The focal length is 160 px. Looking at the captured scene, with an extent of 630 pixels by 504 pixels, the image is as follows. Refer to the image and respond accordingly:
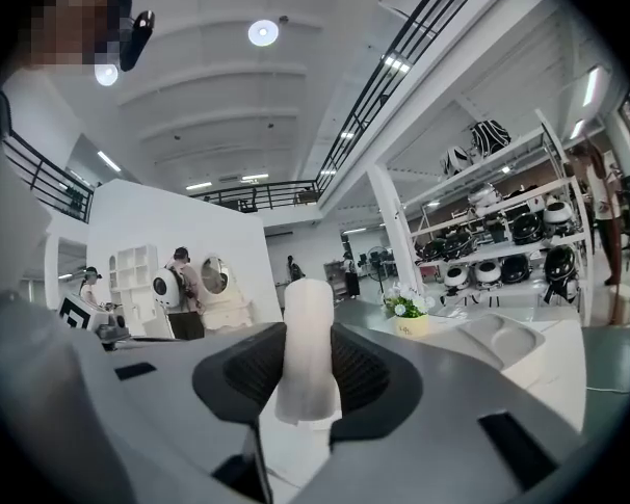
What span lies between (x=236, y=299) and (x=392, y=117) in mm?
3401

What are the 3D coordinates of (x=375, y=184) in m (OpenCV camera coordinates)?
(0.957, -1.054, 2.262)

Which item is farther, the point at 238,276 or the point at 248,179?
the point at 248,179

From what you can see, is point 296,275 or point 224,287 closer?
point 224,287

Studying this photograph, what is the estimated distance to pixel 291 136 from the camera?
216.35 inches

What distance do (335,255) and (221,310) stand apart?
4605mm

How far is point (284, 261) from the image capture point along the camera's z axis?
211.26 inches

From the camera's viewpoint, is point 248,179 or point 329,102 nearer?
point 329,102

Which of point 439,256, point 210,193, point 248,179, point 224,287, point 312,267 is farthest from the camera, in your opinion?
point 248,179

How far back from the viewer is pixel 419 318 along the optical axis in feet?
1.473

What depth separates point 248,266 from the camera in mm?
2444

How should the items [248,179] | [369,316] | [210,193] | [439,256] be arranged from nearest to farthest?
[439,256] < [369,316] < [210,193] < [248,179]

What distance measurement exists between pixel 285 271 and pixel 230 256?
9.910 feet

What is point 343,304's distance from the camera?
12.486 ft

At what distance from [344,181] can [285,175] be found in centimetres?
604.5

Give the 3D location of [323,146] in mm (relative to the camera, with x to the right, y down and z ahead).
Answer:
(429, -4914, 6442)

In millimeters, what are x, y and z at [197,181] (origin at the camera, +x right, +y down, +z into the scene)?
(-5900, -3513, 6330)

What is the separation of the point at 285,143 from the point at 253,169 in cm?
218.8

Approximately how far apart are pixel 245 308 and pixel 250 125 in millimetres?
6043

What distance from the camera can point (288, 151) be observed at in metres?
6.252

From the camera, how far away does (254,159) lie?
20.434 ft

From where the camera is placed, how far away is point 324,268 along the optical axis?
18.794 ft

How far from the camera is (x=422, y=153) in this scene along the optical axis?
7.883ft
